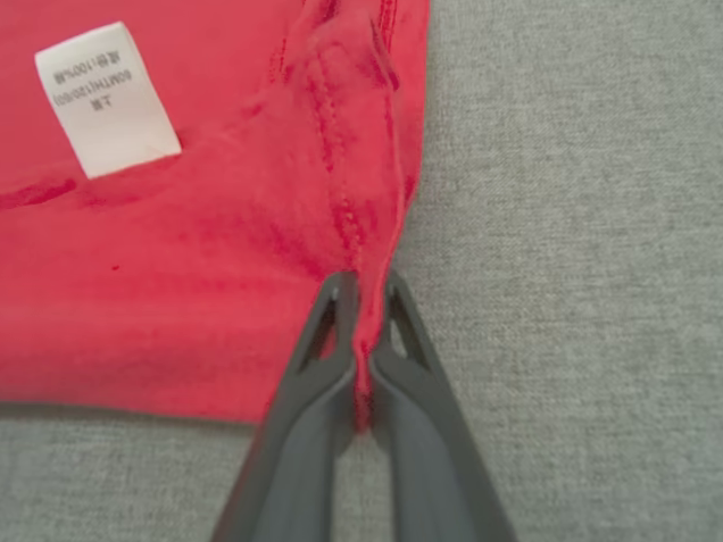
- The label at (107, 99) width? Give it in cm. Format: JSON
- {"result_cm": 2.4}
